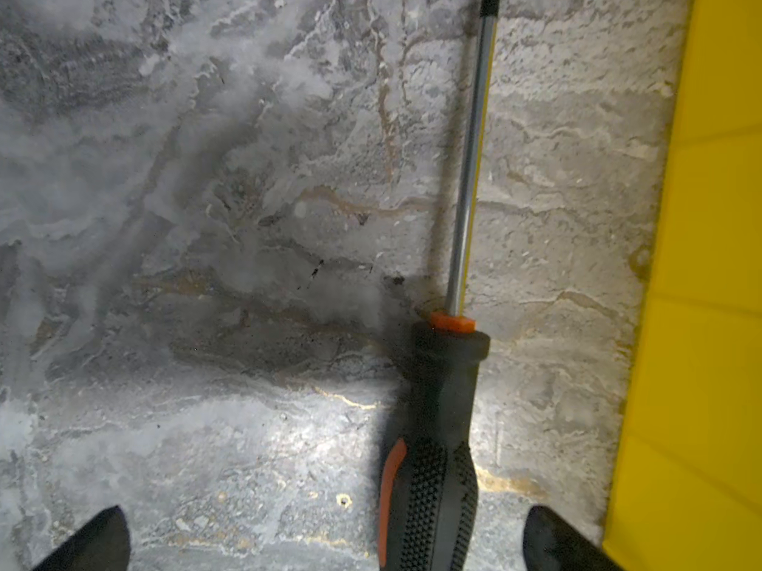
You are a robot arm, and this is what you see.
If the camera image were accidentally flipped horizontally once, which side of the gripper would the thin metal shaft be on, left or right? left
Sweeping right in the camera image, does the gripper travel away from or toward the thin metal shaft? toward
